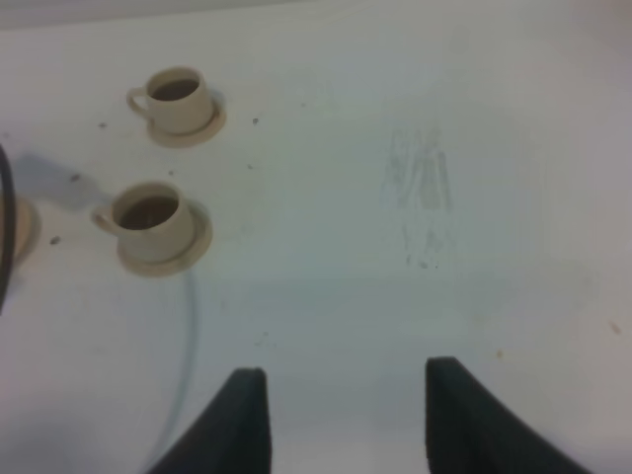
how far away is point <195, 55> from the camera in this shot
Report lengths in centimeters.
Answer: about 56.1 cm
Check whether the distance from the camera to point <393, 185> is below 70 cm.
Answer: yes
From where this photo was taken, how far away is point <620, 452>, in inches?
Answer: about 11.5 in
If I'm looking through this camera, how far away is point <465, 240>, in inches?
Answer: about 15.2 in
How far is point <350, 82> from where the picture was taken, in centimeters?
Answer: about 51.0 cm
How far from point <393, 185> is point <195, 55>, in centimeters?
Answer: about 25.3 cm
